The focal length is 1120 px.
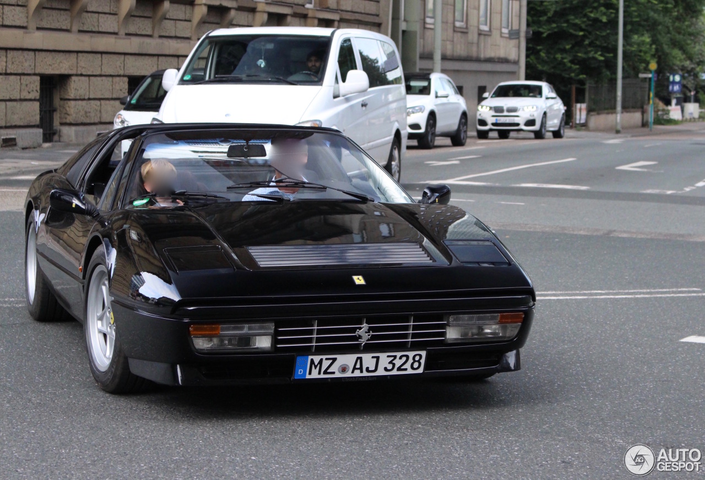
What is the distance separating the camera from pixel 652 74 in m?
51.6

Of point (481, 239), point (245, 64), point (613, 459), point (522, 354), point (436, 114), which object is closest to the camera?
point (613, 459)

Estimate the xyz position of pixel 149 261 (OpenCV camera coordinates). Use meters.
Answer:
(-0.82, 0.09, 4.50)

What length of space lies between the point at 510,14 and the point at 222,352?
1977 inches

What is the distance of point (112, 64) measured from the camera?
2566cm

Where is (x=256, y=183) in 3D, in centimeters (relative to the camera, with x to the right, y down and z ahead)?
(-47, -28, 551)

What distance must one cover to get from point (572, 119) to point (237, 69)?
39.0 m

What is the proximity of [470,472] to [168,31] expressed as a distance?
25046mm

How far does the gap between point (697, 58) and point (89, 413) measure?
71.5 metres

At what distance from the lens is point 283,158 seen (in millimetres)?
5758

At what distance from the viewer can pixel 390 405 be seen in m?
4.86

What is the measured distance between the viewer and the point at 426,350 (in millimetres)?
4590

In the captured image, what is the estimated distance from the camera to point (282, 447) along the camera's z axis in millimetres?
4180

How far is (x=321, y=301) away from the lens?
438 cm

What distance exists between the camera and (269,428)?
445 cm

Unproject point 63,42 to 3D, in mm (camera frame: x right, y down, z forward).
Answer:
(-6196, -4227, 23875)

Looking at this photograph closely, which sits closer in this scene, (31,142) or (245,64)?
(245,64)

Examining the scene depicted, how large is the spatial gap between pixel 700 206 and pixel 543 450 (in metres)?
11.7

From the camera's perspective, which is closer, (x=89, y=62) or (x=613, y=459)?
(x=613, y=459)

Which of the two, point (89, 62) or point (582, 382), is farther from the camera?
point (89, 62)

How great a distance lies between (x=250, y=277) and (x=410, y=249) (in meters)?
0.79

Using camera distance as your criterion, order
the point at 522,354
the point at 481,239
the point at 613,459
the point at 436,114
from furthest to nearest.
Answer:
the point at 436,114 > the point at 522,354 > the point at 481,239 > the point at 613,459

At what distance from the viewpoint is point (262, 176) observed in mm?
5598
